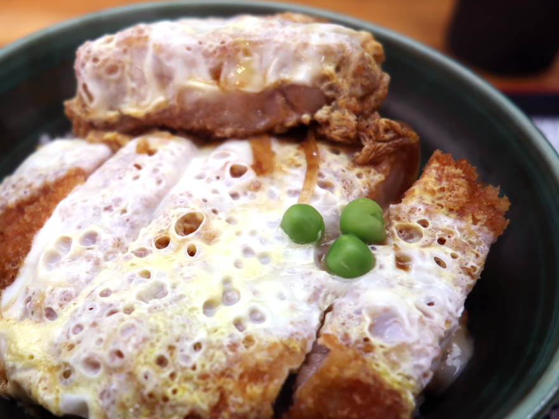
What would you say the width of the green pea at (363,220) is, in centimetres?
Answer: About 0.8 cm.
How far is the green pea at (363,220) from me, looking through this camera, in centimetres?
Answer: About 13.6 cm.
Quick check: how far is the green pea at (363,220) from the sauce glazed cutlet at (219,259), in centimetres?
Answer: About 3.0 cm.
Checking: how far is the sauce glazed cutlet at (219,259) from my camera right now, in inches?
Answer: About 5.3 in.
